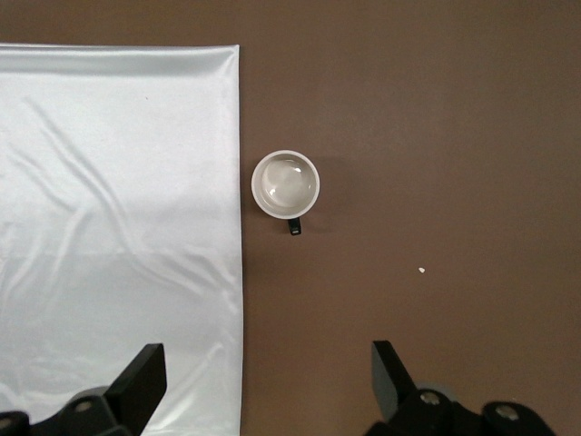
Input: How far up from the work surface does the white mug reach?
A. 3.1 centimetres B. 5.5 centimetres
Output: B. 5.5 centimetres
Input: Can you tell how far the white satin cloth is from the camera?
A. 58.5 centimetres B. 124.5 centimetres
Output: A. 58.5 centimetres
